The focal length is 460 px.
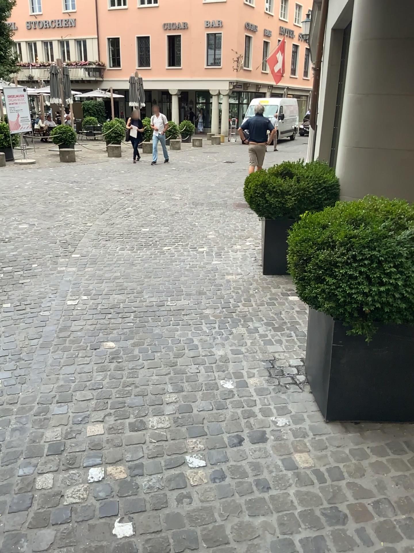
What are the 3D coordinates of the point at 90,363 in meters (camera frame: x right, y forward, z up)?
(-0.77, 3.06, -0.62)

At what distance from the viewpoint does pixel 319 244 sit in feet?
7.36

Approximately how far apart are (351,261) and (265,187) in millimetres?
2559

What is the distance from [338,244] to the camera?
217 cm

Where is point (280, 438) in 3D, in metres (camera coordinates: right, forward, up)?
(0.37, 2.31, -0.85)

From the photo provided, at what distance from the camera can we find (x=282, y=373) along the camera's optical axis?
2914mm

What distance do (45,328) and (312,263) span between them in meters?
2.26

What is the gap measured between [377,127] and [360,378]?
2651mm

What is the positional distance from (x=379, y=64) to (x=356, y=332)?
2.84 m

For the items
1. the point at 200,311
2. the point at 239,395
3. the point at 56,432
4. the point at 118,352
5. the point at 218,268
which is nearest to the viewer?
the point at 56,432

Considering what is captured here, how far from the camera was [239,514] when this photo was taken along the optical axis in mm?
1876

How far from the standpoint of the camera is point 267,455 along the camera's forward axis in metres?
2.19

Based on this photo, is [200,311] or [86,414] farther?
[200,311]

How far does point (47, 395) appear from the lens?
2.69 meters

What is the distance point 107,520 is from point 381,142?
3.72m

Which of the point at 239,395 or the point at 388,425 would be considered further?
the point at 239,395

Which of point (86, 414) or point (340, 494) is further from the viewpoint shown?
point (86, 414)

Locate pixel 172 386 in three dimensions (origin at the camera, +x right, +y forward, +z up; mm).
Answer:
(-204, 2777, -703)

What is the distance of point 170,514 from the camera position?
6.16 feet

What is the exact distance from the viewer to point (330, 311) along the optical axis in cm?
224

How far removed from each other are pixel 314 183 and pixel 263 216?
1.97ft

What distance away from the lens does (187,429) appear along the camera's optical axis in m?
2.38

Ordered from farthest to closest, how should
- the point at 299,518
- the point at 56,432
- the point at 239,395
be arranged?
the point at 239,395 → the point at 56,432 → the point at 299,518
